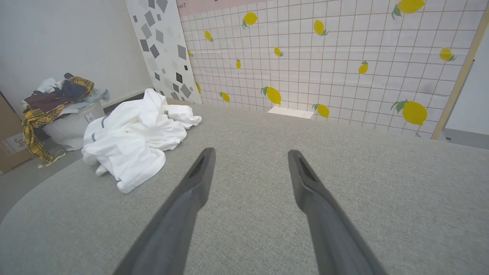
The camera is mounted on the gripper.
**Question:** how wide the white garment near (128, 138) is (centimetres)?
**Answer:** 17.5 centimetres or so.

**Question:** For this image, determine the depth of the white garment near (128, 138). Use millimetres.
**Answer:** Around 301 millimetres.

